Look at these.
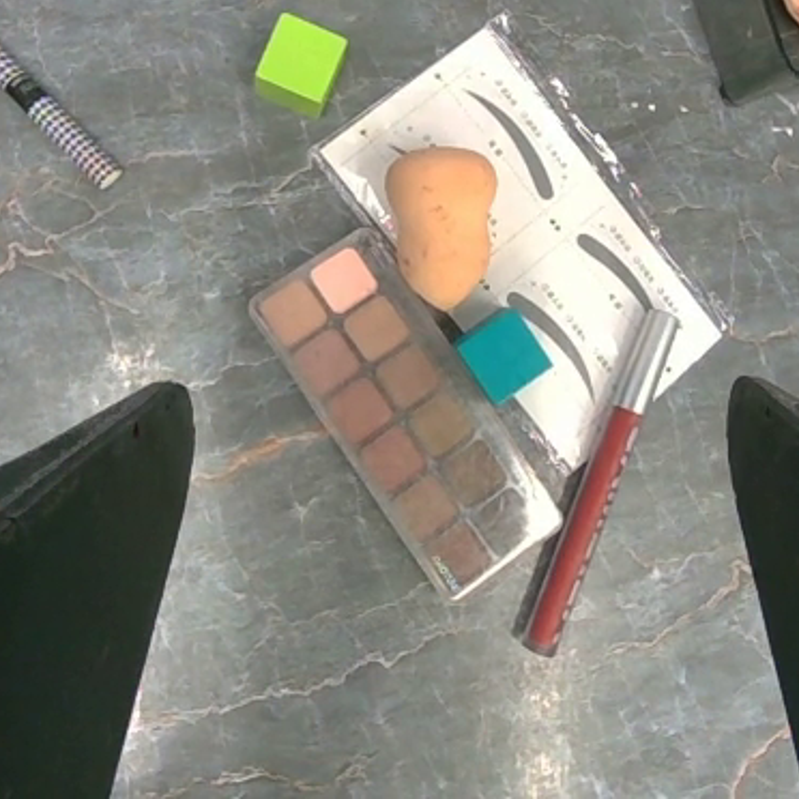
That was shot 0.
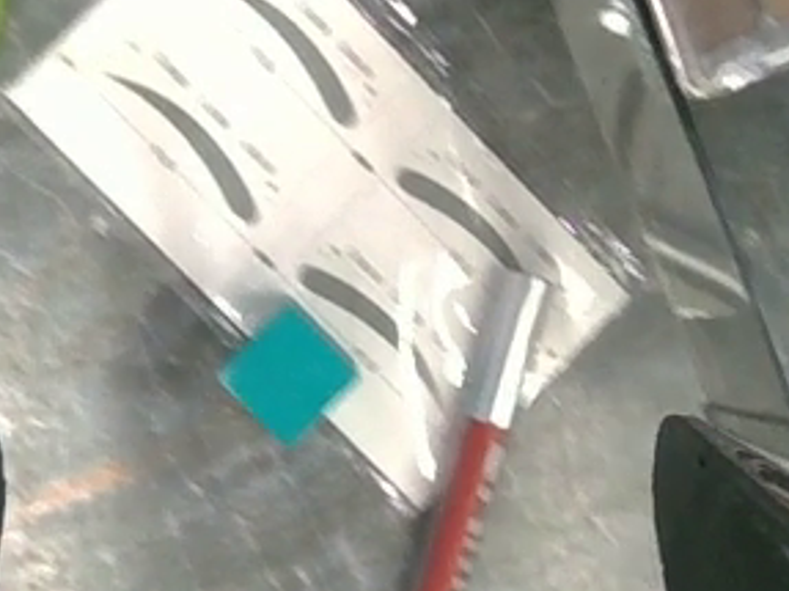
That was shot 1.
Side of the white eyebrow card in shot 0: right.
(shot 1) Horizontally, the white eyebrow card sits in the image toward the left.
